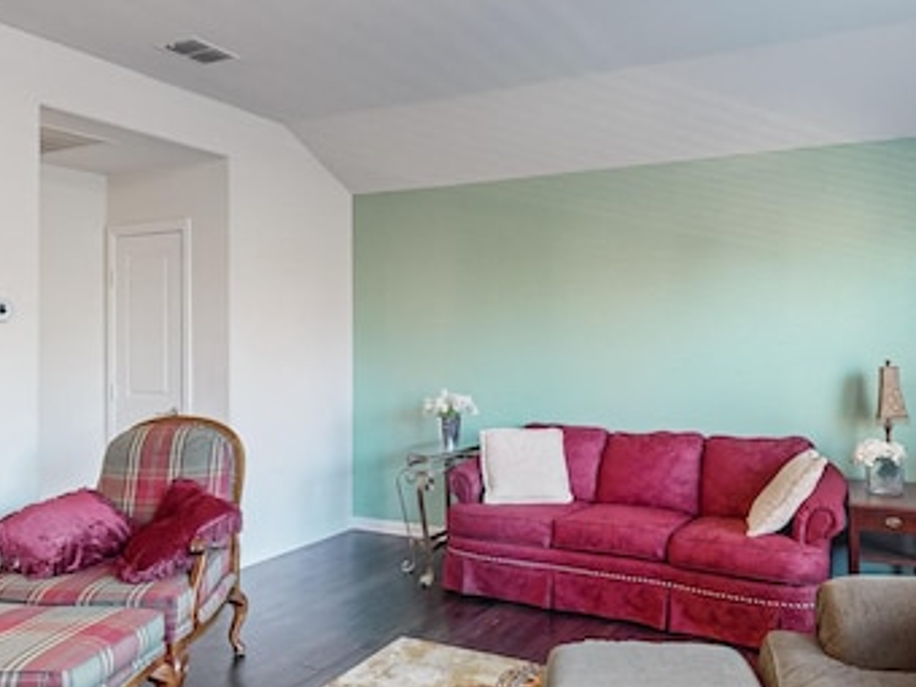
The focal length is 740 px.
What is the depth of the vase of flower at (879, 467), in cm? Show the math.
Opposite edges: (877, 438), (877, 496)
Real span: about 29.0 cm
Span in pixels = 496 - 438 = 58 px
Depth = focal length * real span / span in pixels = 740 * 29.0 / 58 = 370.0 cm
